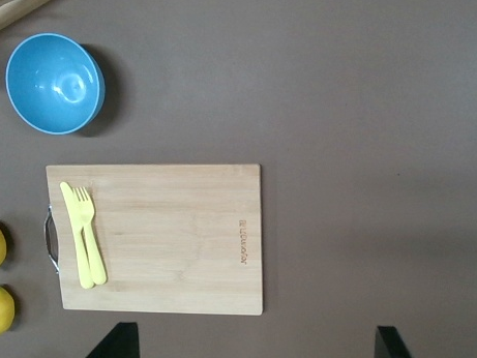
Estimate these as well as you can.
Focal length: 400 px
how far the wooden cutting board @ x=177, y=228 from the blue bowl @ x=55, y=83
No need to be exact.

275mm

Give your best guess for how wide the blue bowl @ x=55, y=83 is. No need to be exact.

130mm

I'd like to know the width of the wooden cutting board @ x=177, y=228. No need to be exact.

324mm

